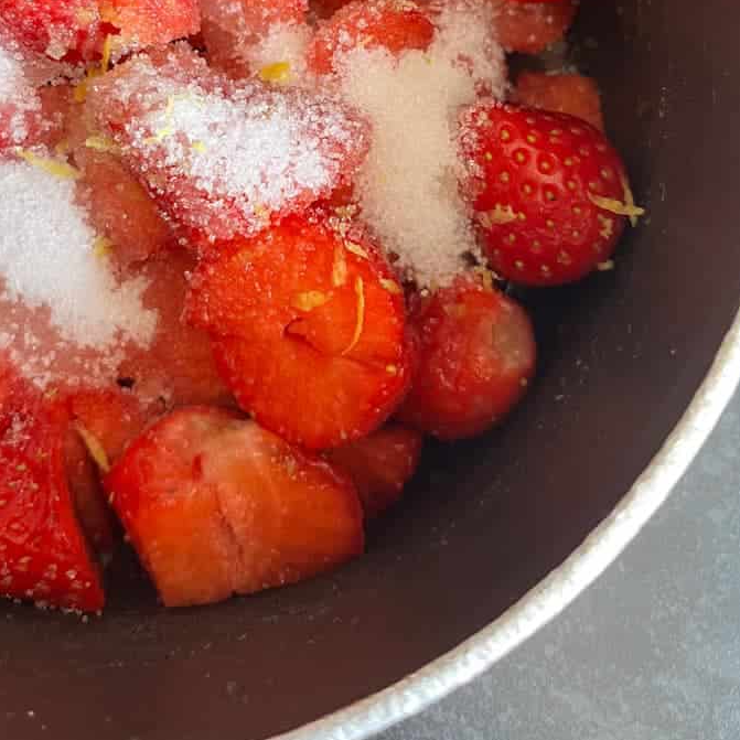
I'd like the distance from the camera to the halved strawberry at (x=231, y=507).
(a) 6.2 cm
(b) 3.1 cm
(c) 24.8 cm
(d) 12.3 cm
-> c
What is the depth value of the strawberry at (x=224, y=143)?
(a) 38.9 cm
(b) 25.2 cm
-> b
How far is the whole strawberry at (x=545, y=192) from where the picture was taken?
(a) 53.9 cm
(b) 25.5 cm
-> b
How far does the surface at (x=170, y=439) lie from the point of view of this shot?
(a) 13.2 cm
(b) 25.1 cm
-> b
